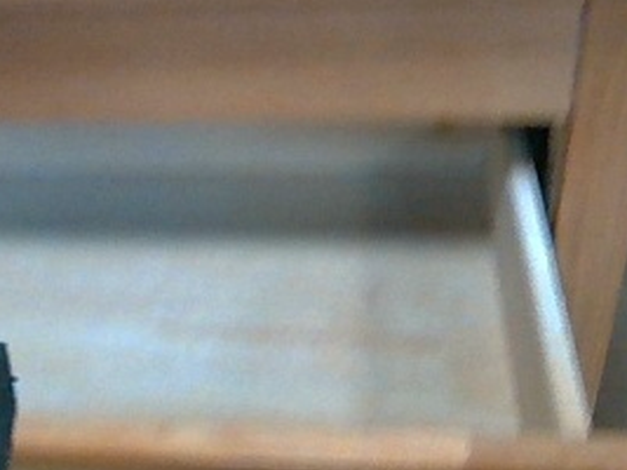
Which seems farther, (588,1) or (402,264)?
(402,264)

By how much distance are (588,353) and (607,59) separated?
0.586 ft

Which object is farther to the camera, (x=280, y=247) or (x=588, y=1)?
(x=280, y=247)

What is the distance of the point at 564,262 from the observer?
46.0 centimetres

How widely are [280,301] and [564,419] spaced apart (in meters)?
0.178

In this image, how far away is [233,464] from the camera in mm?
286

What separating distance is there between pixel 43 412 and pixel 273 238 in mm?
153

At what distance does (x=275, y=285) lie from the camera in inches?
19.14

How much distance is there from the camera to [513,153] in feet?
1.463

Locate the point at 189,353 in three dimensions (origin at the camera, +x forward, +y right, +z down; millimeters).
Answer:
(455, -61, 57)

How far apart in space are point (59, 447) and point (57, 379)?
0.163 m

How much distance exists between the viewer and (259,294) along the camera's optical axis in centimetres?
48.3

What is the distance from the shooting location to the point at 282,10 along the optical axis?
0.377 m

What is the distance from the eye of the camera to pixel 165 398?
1.428 feet

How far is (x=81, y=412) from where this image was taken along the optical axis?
431 millimetres

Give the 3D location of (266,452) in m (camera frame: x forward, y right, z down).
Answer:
(0.286, -0.015, 0.065)

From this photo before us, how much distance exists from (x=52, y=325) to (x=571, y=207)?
25.9 cm

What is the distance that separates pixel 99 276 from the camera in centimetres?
49.8

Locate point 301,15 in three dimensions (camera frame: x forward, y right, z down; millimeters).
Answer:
(377, -5, -90)

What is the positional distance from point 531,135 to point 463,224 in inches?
3.04
